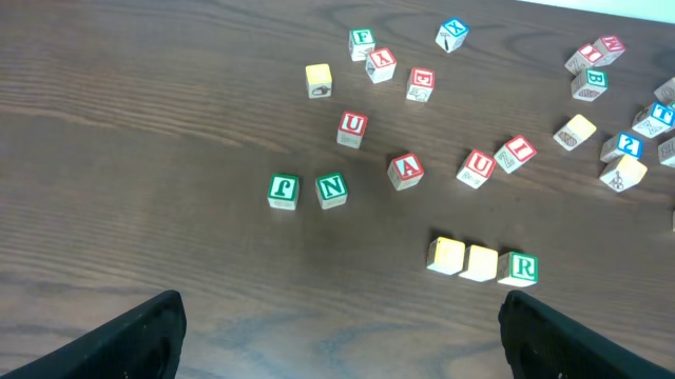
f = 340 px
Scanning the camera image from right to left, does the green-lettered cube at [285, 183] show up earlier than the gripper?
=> no
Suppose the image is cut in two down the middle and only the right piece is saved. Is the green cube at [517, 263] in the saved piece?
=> yes
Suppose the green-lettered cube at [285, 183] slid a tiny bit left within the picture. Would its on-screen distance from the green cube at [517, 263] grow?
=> yes
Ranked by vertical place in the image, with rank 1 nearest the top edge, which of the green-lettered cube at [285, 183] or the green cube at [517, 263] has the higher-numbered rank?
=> the green cube
